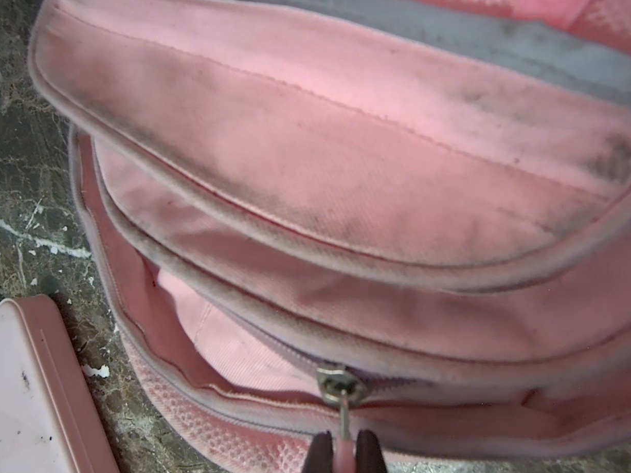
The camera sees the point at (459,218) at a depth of 6.7 cm.
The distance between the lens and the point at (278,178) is 8.3 cm.
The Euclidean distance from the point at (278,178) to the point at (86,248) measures 25.7 cm.
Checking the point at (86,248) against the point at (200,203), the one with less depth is the point at (200,203).
